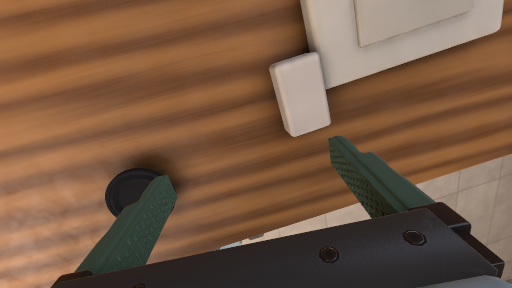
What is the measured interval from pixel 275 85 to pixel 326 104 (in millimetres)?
73

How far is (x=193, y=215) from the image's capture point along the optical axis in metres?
0.37

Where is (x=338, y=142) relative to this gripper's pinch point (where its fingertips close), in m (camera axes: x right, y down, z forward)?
(0.055, -0.018, -0.017)

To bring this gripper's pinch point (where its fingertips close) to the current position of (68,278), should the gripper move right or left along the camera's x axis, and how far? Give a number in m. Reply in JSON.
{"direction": "left", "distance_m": 0.063}

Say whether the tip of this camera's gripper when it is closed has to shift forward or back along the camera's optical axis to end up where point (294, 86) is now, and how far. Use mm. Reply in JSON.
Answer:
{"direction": "forward", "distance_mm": 128}

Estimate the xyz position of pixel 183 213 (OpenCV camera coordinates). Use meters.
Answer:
(-0.120, 0.115, 0.363)

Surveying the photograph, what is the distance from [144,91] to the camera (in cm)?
29.1

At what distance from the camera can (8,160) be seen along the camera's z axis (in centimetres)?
29.4

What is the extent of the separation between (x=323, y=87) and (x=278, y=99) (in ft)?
0.20

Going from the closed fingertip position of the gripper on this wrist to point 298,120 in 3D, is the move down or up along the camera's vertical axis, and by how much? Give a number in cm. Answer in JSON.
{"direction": "up", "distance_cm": 4.9}

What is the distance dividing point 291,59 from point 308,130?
9.6 cm

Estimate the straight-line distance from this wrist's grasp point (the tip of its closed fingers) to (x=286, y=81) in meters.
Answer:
0.16

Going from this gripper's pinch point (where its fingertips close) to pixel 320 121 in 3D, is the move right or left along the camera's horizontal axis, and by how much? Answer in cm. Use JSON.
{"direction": "right", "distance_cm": 9.3}

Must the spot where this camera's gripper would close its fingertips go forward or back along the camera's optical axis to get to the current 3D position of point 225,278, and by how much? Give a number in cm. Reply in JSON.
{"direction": "back", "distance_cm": 9.7}

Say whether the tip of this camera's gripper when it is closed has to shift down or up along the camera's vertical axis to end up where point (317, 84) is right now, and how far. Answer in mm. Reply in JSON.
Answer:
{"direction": "up", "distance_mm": 94}

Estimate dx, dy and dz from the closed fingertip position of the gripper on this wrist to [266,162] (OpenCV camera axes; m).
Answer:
(0.021, 0.013, 0.203)

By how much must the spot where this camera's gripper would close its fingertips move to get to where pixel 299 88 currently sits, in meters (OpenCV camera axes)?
(0.060, -0.088, 0.130)

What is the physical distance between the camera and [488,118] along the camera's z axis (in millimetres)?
394

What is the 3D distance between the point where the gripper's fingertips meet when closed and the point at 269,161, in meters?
0.20

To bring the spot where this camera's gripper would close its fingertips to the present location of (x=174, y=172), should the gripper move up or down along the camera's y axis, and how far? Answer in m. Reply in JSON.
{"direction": "down", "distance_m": 0.026}
